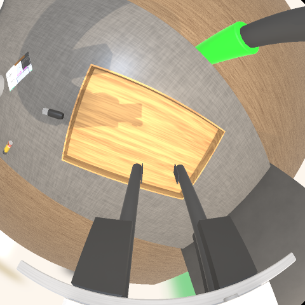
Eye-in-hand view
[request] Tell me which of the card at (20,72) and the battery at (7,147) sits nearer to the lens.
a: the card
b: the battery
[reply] a: the card
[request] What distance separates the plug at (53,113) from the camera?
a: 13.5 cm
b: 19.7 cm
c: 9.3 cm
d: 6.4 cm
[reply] b: 19.7 cm
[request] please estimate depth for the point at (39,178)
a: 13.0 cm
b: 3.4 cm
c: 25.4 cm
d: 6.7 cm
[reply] c: 25.4 cm
